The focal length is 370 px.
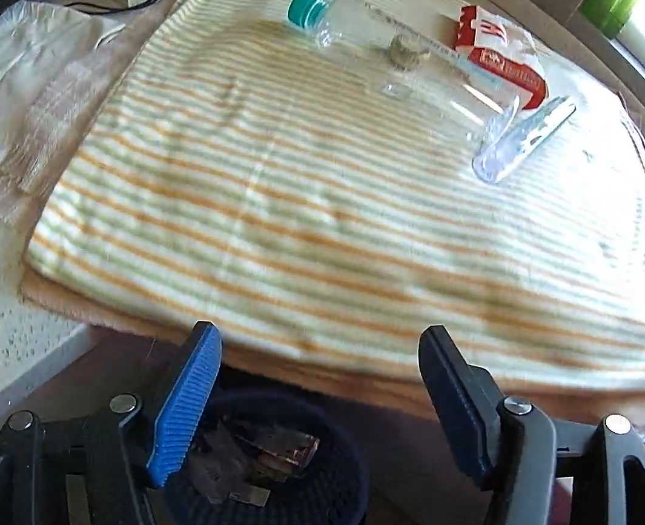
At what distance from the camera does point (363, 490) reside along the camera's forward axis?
0.376m

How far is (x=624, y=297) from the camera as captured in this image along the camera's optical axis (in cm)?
21.6

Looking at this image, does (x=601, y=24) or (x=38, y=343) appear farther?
(x=601, y=24)

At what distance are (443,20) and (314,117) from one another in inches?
10.16

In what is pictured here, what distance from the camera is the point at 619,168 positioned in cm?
29.8

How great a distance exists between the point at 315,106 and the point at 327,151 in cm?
4.0

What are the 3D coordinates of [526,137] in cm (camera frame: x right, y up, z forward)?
(17.7, 10.5, 27.5)

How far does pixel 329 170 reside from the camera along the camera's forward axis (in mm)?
214

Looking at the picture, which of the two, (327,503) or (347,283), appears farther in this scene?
(327,503)

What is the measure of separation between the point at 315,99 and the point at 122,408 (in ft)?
0.735

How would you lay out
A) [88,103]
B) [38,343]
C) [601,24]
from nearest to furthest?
1. [38,343]
2. [88,103]
3. [601,24]

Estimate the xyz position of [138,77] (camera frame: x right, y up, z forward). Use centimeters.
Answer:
(-12.4, 12.2, 20.7)

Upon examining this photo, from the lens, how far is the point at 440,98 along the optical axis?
0.896 feet

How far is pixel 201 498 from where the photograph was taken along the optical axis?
1.411 feet

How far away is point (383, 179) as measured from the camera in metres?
0.222

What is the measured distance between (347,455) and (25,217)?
40.8cm

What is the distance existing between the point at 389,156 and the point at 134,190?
0.156 meters

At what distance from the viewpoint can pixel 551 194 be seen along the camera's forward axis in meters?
0.247

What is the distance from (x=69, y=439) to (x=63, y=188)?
5.93 inches

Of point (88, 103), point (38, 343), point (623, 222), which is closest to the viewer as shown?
point (38, 343)

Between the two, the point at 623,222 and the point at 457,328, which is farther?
the point at 623,222

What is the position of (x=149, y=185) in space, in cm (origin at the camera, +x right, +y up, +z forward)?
(-9.4, 4.1, 18.6)

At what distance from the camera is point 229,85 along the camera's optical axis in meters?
0.225
